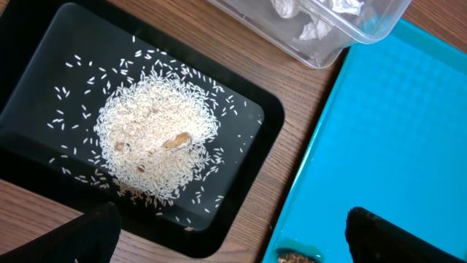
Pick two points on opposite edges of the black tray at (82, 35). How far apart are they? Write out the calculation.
True span: about 19.3 cm
Edges: (83, 210), (158, 31)
Span in the image = sqrt((158 - 83)^2 + (210 - 31)^2) = 194 px
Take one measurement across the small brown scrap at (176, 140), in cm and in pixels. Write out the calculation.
True span: about 3.0 cm
Edges: (164, 147), (189, 134)
Span in the image = sqrt((189 - 164)^2 + (147 - 134)^2) = 28 px
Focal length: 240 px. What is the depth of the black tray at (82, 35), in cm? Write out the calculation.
Depth = focal length * true span / span in the image = 240 * 19.3 / 194 = 23.9 cm
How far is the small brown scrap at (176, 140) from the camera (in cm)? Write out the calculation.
Depth = focal length * true span / span in the image = 240 * 3.0 / 28 = 25.7 cm
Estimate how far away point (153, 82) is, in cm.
25.7
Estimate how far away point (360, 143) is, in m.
0.299
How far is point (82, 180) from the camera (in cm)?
25.2
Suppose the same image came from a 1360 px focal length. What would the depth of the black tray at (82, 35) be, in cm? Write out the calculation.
Depth = focal length * true span / span in the image = 1360 * 19.3 / 194 = 135.3 cm
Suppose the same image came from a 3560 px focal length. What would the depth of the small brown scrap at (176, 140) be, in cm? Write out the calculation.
Depth = focal length * true span / span in the image = 3560 * 3.0 / 28 = 381.4 cm
